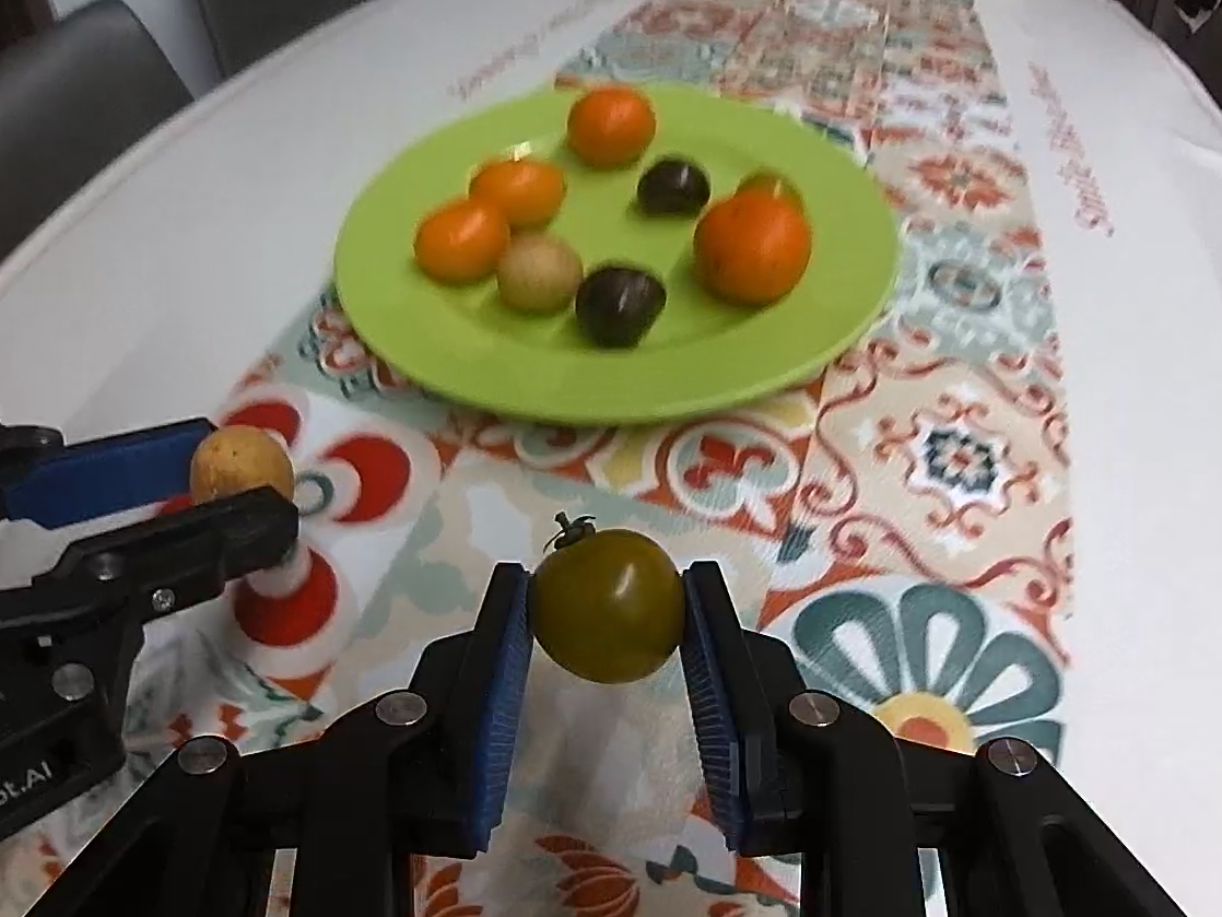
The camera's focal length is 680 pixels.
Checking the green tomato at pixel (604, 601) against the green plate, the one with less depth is the green tomato.
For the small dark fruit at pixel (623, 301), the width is 2.6 cm.
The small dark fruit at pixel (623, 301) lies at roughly 20.8 cm from the camera.
